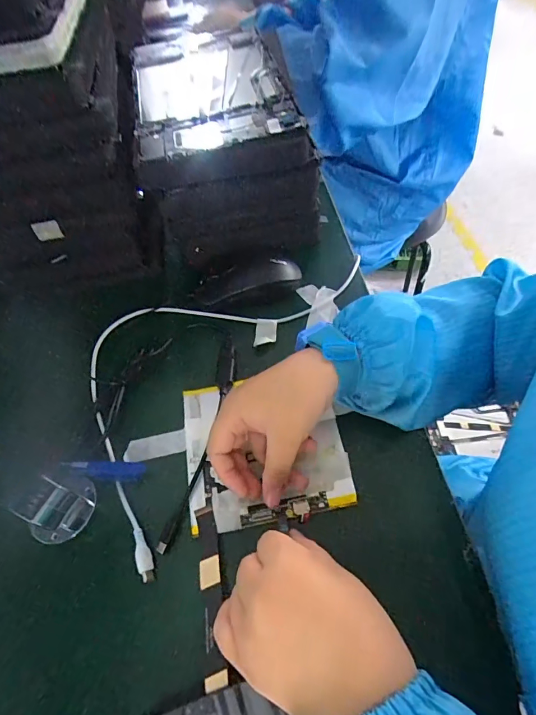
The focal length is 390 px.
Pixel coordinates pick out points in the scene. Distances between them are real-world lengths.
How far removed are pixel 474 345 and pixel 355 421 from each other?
0.111m

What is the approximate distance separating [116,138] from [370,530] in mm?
392

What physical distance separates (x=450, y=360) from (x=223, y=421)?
7.09 inches

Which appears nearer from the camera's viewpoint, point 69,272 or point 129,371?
point 129,371

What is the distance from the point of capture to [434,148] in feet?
2.133

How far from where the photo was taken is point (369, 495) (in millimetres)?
320

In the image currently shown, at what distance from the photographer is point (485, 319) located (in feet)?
1.028

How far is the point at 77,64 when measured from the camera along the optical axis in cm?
30.1

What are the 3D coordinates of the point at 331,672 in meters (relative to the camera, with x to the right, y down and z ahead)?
(0.029, 0.147, 0.183)

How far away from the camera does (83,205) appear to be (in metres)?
0.370

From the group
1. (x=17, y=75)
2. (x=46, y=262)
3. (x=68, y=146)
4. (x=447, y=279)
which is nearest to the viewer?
(x=17, y=75)

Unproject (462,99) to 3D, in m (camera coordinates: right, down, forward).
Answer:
(0.297, -0.393, 0.598)

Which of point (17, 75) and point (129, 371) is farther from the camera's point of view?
point (129, 371)

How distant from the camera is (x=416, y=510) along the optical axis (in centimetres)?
30.7

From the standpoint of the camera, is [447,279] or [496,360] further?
[447,279]

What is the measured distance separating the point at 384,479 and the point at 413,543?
5.0cm

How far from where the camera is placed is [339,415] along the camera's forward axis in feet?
1.115

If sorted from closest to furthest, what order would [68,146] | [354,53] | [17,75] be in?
1. [17,75]
2. [68,146]
3. [354,53]

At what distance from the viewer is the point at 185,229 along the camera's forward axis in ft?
1.296

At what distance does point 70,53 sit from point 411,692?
45.3 cm

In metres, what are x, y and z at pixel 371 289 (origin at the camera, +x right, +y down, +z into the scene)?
(0.369, -0.243, 1.398)

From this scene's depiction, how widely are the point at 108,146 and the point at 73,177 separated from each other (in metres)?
0.044

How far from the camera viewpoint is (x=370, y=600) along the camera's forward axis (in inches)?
8.39
